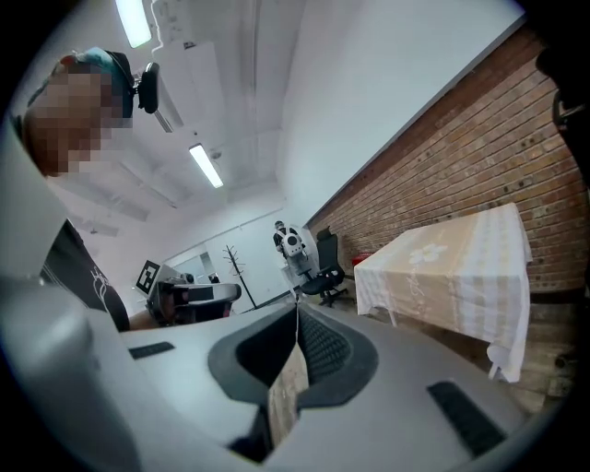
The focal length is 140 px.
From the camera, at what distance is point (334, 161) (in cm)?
145.3

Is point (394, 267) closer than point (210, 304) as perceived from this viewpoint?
No

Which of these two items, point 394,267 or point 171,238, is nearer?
point 394,267

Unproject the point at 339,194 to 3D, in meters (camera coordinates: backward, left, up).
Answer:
(-1.857, -0.574, 0.564)

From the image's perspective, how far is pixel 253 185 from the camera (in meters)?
3.665

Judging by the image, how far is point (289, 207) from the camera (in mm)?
3711

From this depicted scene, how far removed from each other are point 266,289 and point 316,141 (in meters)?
3.135

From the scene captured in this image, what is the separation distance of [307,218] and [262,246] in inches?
52.43

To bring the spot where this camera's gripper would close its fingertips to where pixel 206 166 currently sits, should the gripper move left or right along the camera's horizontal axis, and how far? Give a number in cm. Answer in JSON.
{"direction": "left", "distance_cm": 157.0}

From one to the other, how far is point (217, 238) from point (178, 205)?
1601 mm

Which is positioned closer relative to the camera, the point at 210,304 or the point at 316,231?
the point at 210,304

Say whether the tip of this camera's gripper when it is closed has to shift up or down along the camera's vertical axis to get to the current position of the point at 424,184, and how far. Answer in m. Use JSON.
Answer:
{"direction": "up", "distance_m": 0.434}

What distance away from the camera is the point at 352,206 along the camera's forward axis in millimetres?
1716

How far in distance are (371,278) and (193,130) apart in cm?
292.8

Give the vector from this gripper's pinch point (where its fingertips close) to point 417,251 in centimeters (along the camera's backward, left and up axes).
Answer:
(-44.1, -57.6, -2.3)

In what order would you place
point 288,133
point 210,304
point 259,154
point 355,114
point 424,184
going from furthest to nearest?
point 259,154 → point 288,133 → point 355,114 → point 424,184 → point 210,304

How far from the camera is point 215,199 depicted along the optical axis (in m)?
3.388

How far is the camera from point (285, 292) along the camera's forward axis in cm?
326.4

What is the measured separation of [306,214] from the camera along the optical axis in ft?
9.554

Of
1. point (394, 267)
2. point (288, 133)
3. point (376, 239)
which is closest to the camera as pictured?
point (394, 267)

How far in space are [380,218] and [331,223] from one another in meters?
1.076

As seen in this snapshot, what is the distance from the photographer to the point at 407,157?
824mm

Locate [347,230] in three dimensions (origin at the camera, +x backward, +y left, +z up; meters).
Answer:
(-2.036, -0.734, 0.082)

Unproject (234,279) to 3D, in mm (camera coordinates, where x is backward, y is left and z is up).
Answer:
(-3084, 1528, -1064)

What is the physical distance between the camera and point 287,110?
173.6cm

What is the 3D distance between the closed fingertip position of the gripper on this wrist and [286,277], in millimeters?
3059

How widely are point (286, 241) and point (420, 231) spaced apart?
6.615 feet
